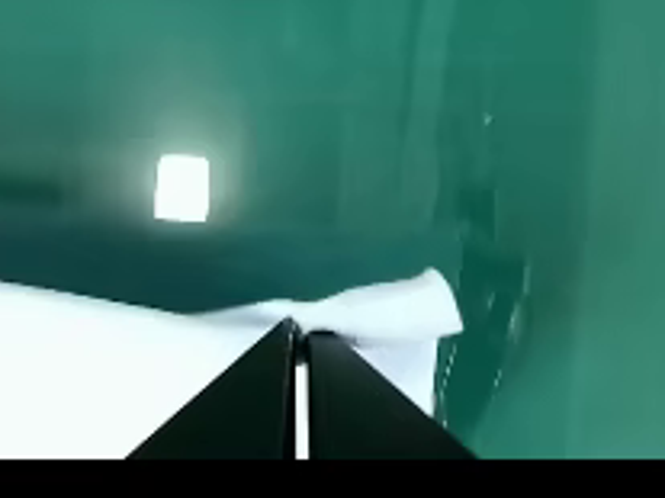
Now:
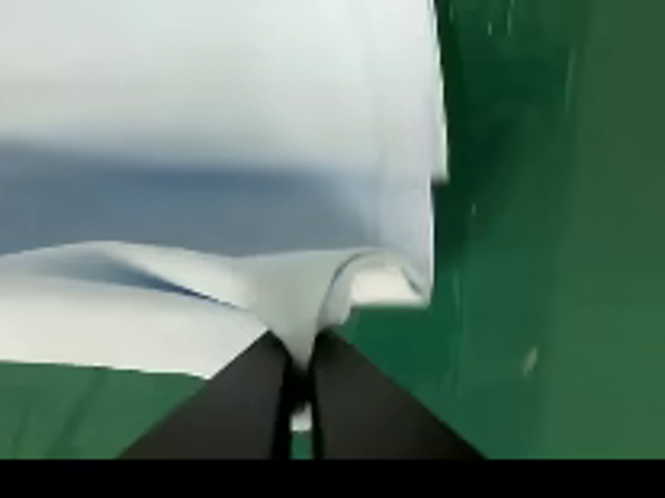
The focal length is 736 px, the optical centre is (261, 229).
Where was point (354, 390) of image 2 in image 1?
on the gripper
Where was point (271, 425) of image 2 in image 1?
on the gripper
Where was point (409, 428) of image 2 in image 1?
on the gripper
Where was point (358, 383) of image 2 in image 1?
on the gripper
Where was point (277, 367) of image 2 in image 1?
on the gripper
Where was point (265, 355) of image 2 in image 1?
on the gripper
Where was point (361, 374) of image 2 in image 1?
on the gripper
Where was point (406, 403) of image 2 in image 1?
on the gripper
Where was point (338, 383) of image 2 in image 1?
on the gripper
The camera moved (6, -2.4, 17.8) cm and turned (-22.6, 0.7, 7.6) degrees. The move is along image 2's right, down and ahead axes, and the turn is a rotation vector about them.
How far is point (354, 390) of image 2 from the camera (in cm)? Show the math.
Same point in image 1: it moves with the camera, so can't triangulate
Estimated depth ≈ 12.8 cm
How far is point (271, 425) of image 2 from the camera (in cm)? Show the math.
Same point in image 1: it moves with the camera, so can't triangulate
Estimated depth ≈ 11.4 cm
